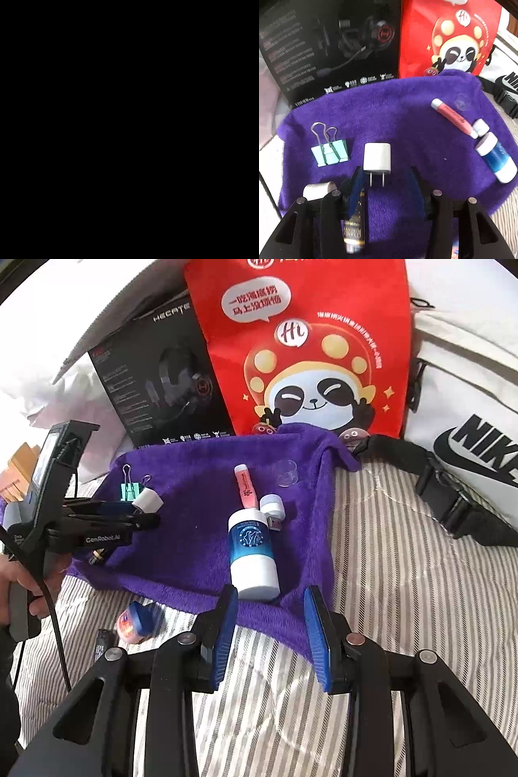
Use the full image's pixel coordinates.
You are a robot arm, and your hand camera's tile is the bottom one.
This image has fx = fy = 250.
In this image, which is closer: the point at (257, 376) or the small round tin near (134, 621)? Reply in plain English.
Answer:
Depth-wise, of the point at (257, 376) and the small round tin near (134, 621), the nearer is the small round tin near (134, 621).
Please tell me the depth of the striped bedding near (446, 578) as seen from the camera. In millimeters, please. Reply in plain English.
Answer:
The distance between the lens and the striped bedding near (446, 578) is 166mm.
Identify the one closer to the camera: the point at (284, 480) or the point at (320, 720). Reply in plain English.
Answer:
In the comparison between the point at (284, 480) and the point at (320, 720), the closer to the camera is the point at (320, 720).
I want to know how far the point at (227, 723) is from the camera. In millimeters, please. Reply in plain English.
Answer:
Seen from the camera, the point at (227, 723) lies at a depth of 136mm.
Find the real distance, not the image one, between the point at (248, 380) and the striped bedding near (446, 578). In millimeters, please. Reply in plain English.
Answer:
The Euclidean distance from the point at (248, 380) to the striped bedding near (446, 578) measures 296mm.
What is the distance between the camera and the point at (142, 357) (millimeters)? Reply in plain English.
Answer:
The camera is separated from the point at (142, 357) by 265mm.
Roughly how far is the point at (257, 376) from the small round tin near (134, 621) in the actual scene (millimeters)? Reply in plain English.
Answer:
Measured point to point, the point at (257, 376) and the small round tin near (134, 621) are 288mm apart.
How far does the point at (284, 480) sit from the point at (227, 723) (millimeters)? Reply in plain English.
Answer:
The distance from the point at (227, 723) to the point at (284, 480) is 249mm.
